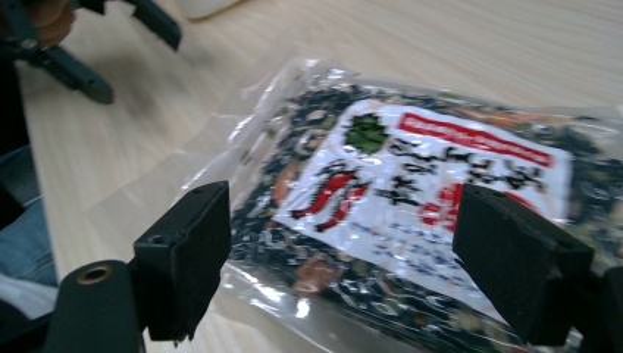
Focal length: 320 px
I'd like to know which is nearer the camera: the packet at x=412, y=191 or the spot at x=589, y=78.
the packet at x=412, y=191
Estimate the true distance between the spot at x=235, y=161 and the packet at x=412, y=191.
11.3 centimetres
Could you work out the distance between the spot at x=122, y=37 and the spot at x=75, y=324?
38.5 centimetres
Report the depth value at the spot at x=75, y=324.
4.9 centimetres
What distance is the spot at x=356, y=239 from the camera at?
15.0 centimetres
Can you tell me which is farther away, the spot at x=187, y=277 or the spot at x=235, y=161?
the spot at x=235, y=161
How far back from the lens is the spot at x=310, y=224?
16.0 centimetres
